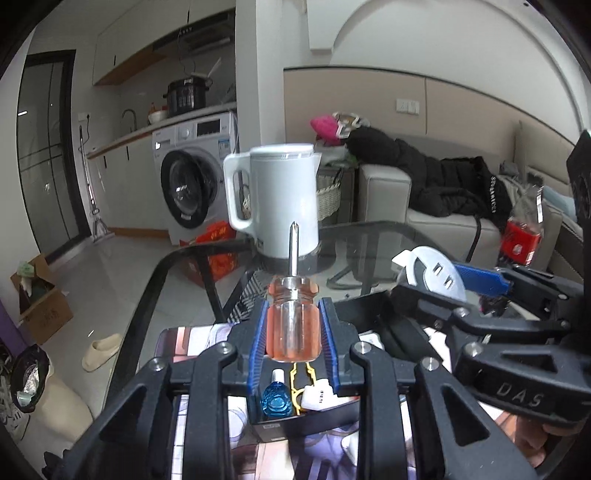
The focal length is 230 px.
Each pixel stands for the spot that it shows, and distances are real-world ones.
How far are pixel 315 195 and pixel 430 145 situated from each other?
141.2 cm

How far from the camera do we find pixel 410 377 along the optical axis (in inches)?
2.42

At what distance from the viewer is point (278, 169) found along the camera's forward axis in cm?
39.9

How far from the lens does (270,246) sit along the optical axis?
1.561 ft

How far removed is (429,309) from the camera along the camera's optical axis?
0.095 m

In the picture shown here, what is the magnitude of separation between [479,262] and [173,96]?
201.9 centimetres

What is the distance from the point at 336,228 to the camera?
59.3 cm

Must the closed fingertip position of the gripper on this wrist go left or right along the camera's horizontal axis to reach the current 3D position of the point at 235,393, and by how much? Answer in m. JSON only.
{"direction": "left", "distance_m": 0.020}

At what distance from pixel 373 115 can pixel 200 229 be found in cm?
139.7

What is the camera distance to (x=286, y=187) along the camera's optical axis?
0.418 metres

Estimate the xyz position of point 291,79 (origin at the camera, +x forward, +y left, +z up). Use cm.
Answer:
(133.0, 2.1, 120.9)

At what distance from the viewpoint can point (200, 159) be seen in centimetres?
113.1

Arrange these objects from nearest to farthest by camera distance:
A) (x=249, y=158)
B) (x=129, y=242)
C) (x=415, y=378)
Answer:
1. (x=415, y=378)
2. (x=249, y=158)
3. (x=129, y=242)

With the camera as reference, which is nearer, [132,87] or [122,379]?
[122,379]

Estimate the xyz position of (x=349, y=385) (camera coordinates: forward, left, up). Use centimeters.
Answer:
(6.4, -1.8, -4.7)

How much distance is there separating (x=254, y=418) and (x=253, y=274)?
0.309 metres

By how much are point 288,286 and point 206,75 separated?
1599mm

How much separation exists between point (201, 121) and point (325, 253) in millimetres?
1076

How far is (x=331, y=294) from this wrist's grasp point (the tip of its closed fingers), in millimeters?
246

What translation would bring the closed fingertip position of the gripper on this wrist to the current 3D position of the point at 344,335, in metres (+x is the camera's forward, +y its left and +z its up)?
(-0.044, -0.021, -0.002)

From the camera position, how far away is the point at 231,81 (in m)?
1.366

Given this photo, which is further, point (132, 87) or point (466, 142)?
point (132, 87)

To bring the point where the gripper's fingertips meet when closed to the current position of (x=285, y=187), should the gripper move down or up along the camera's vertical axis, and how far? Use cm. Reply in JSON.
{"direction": "up", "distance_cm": 14.4}

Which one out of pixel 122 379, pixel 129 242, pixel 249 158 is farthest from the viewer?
pixel 129 242

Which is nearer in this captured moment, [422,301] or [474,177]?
[422,301]

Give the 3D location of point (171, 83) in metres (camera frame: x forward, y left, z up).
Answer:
(1.031, 0.797, 1.053)

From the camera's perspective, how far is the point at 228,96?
1.027 m
